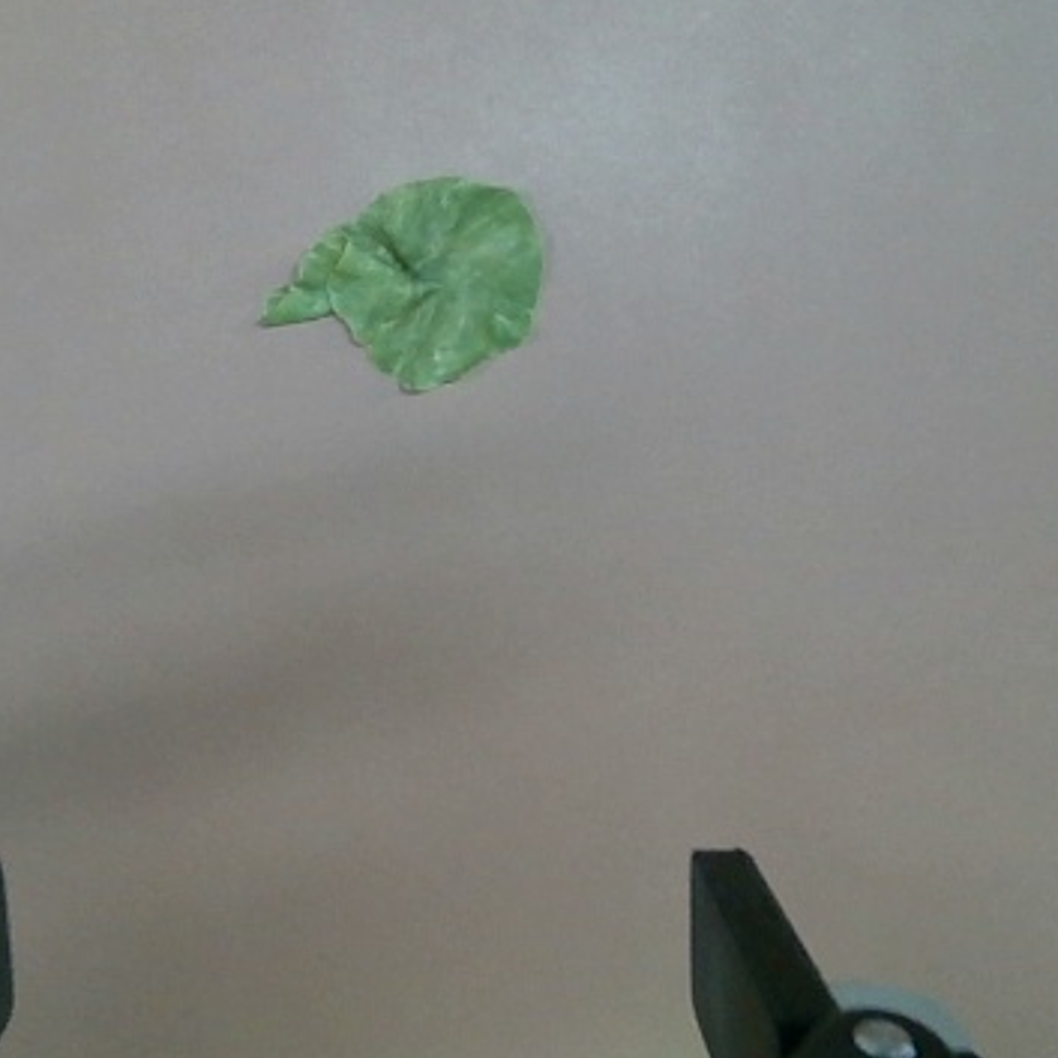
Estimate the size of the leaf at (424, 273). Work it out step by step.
Real span ~ 11.1 cm
Endpoints: (335, 230), (529, 325)
Span in pixels = sqrt((529 - 335)**2 + (325 - 230)**2) = 216 px
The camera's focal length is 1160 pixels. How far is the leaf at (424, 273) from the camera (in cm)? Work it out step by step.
Distance from the camera = focal length * real span / span in pixels = 1160 * 11.1 / 216 = 59.6 cm
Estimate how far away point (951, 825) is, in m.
0.644
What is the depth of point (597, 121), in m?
0.589
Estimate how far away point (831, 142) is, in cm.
58.8
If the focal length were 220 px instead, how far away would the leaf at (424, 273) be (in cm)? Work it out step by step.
Distance from the camera = focal length * real span / span in pixels = 220 * 11.1 / 216 = 11.3 cm
